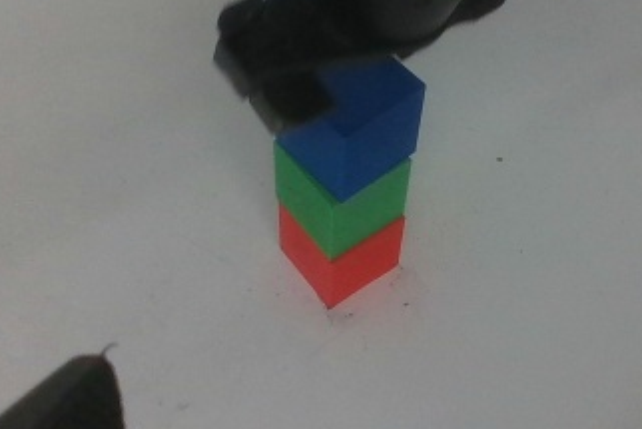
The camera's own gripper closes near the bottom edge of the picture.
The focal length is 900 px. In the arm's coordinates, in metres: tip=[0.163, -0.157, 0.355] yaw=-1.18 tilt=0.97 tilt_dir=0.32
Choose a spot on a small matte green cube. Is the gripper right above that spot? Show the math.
Small matte green cube: at (339, 222)
Where the gripper would land: below the picture
Gap right in the picture ≈ 0.006 m
Gap up in the picture ≈ 0.195 m
Picture right, in the arm's axes = (cos(yaw), sin(yaw)) = (cos(-1.18), sin(-1.18)) = (0.381, -0.925)
Picture up, in the arm's axes = (-sin(yaw), cos(yaw)) = (0.925, 0.381)
Move = gap right × picture right + gap up × picture up = 0.006 × (0.381, -0.925) + 0.195 × (0.925, 0.381) = (0.183, 0.069) m
New position = tip + move = (0.163, -0.157) + (0.183, 0.069) = (0.346, -0.088) m
Length of the move = √(0.183² + 0.069²) = 0.196 m
Lined up (within 0.02 m)? 0.196 ≥ 0.02, so no
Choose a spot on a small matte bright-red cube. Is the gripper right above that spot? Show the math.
Small matte bright-red cube: at (339, 274)
Where the gripper would land: below the picture
Gap right in the picture ≈ 0.008 m
Gap up in the picture ≈ 0.193 m
Picture right, in the arm's axes = (cos(yaw), sin(yaw)) = (cos(-1.18), sin(-1.18)) = (0.381, -0.925)
Picture up, in the arm's axes = (-sin(yaw), cos(yaw)) = (0.925, 0.381)
Move = gap right × picture right + gap up × picture up = 0.008 × (0.381, -0.925) + 0.193 × (0.925, 0.381) = (0.182, 0.066) m
New position = tip + move = (0.163, -0.157) + (0.182, 0.066) = (0.345, -0.091) m
Length of the move = √(0.182² + 0.066²) = 0.194 m
Lined up (within 0.02 m)? 0.194 ≥ 0.02, so no
